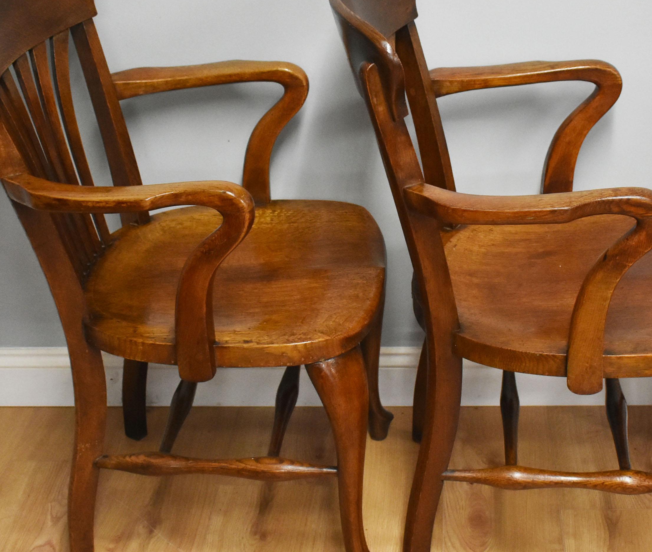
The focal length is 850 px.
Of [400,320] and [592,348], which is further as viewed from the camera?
[400,320]

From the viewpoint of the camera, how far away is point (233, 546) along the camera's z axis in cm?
149

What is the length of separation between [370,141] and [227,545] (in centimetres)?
77

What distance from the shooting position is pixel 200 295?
43.7 inches

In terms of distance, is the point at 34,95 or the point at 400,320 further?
the point at 400,320

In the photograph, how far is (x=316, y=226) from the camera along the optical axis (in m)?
1.44

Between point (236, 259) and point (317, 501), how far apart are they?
51 cm

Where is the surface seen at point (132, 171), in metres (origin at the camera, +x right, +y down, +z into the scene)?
(-0.33, -0.18, 1.47)

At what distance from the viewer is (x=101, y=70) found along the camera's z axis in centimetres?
141

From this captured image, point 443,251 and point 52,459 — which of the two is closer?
point 443,251

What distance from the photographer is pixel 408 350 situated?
1.76 meters

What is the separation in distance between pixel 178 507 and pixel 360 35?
964 mm

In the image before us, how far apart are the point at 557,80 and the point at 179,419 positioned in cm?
89

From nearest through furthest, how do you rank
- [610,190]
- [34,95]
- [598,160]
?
[610,190]
[34,95]
[598,160]

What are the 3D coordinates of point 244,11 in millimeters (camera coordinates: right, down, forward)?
(-143, -464, 1494)

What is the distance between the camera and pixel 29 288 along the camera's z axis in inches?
70.4

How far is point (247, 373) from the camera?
1.83 meters

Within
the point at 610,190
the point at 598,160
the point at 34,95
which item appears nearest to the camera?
the point at 610,190

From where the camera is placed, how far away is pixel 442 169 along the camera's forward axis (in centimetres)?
137

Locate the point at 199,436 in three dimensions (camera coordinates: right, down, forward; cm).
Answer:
(-26, 33, 177)

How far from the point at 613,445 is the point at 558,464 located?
132 mm

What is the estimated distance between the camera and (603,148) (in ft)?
5.10

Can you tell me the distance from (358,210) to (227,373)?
540 millimetres
